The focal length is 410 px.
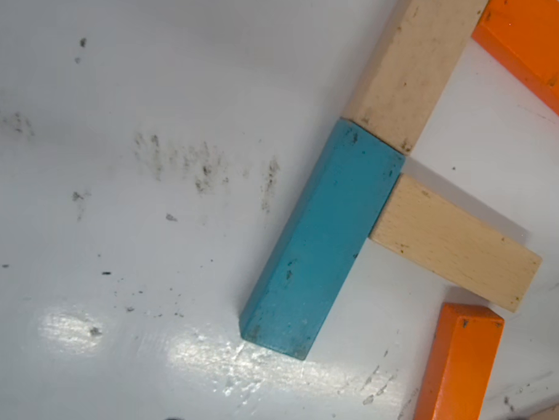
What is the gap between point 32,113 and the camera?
0.152 m

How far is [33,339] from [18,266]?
0.026 m

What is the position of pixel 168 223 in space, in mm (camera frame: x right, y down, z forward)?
(-40, 5, 167)

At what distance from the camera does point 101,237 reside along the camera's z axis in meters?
0.164

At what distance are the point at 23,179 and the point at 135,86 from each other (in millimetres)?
47

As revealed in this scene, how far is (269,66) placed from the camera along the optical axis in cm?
16.0

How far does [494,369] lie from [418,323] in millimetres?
59

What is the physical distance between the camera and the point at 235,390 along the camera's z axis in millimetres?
186

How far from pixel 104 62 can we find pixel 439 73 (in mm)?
121

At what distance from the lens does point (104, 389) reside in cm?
17.7

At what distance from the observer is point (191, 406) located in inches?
7.26

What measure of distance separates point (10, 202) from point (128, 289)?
4.7 centimetres

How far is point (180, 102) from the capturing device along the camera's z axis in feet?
0.519

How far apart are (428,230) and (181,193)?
0.331ft

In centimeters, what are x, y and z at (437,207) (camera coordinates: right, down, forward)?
(6.8, -0.1, 16.9)

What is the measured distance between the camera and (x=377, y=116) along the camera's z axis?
15.6 centimetres

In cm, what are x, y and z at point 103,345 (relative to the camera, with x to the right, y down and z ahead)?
(-6.6, 4.9, 17.3)

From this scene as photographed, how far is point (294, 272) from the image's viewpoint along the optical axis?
163 millimetres

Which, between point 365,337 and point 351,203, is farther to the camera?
point 365,337

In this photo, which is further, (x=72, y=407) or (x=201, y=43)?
(x=72, y=407)

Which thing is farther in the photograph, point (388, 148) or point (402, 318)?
point (402, 318)
